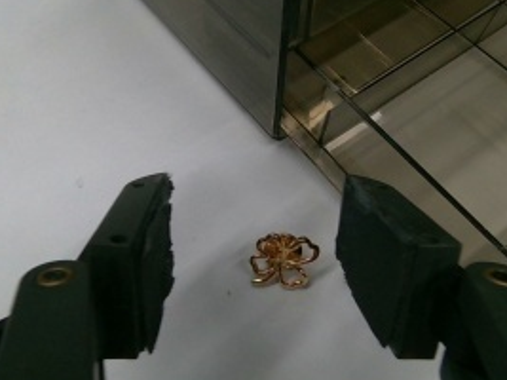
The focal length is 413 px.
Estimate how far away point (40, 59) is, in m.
0.164
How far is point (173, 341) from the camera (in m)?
0.114
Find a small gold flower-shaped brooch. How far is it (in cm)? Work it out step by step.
Location: (283, 259)
Edge pixels: (251, 258), (310, 263)
Size in pixels = √((310 − 251)² + (263 − 258)²) = 59 px
Actual size ≈ 1.6 cm
Depth = focal length × actual size ÷ size in pixels = 413 × 1.6 ÷ 59 = 11.2 cm
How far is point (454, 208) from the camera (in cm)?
12.2
